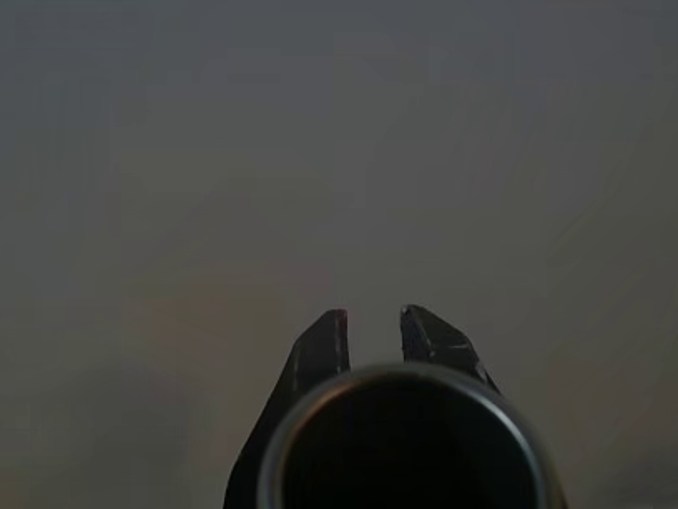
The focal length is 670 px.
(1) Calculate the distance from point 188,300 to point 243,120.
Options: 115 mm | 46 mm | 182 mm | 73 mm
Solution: 115 mm
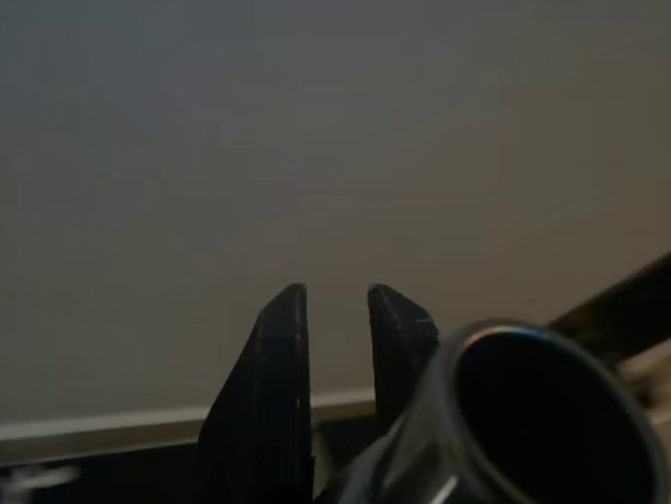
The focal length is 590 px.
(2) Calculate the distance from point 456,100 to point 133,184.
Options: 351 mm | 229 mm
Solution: 229 mm
